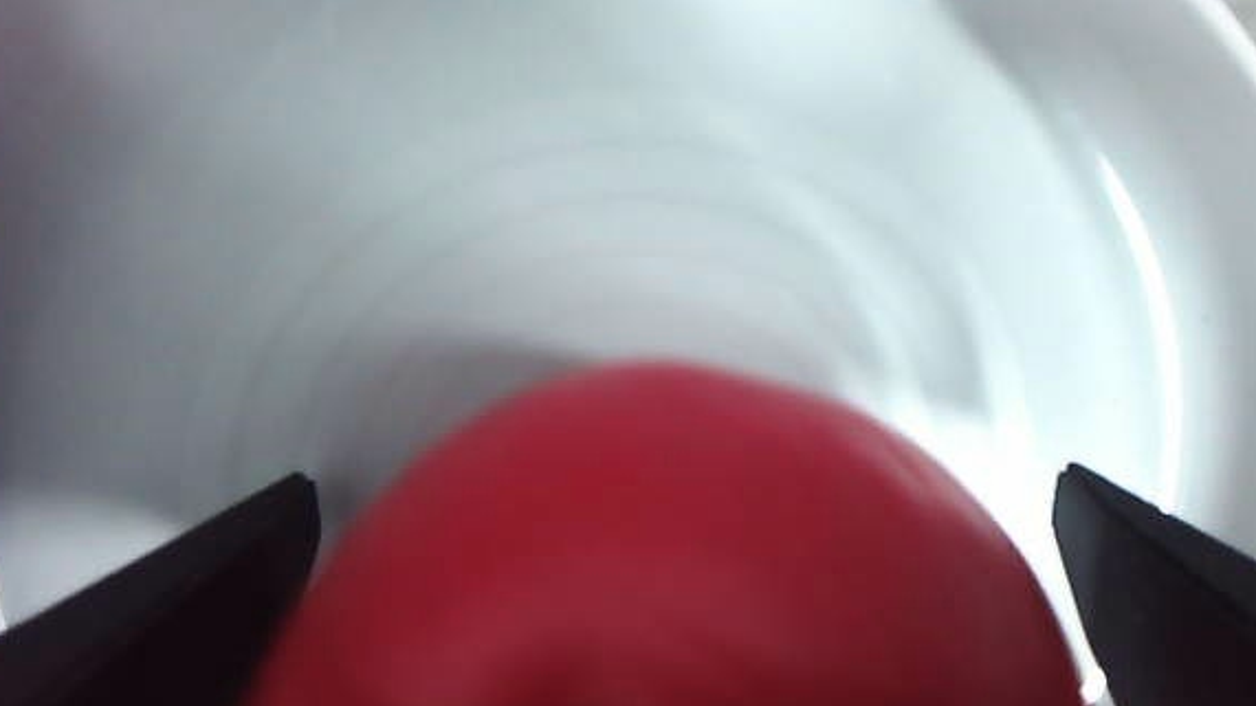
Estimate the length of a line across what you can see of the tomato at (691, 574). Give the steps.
Real size ≈ 7.6 cm
Edge pixels: (317, 574), (1032, 574)
Size in pixels = 1032 - 317 = 715 px
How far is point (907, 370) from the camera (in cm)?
13.4
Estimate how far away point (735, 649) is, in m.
0.091
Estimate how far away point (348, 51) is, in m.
0.115
